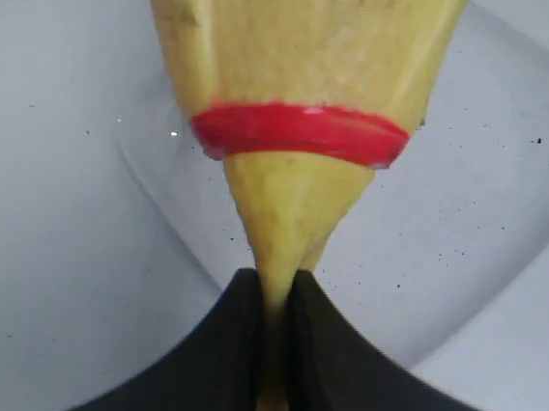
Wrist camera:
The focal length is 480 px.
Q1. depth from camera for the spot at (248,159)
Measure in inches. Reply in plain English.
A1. From the lens, the spot at (248,159) is about 3.9 inches away.

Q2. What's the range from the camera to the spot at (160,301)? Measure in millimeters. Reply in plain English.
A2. Measured from the camera, the spot at (160,301) is 275 millimeters away.

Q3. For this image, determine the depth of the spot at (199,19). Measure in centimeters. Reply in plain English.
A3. The camera sees the spot at (199,19) at a depth of 9.2 centimeters.

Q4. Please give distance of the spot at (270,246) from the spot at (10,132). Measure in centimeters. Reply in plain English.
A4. As the crow flies, the spot at (270,246) to the spot at (10,132) is 29.1 centimeters.

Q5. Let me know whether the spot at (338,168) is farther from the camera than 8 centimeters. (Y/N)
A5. Y.

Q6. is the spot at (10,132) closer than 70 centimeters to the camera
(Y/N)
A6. Y.

